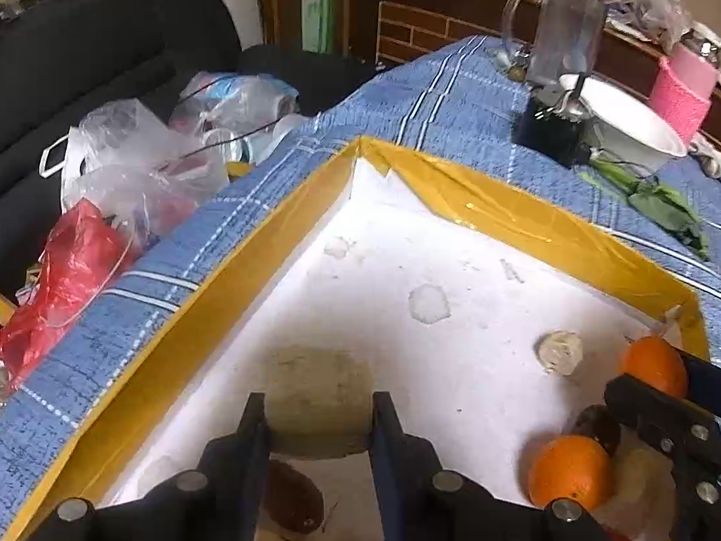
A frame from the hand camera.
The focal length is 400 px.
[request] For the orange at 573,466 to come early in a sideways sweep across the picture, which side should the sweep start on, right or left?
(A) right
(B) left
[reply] A
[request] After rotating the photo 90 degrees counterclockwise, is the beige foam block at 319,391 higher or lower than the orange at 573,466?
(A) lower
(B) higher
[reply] A
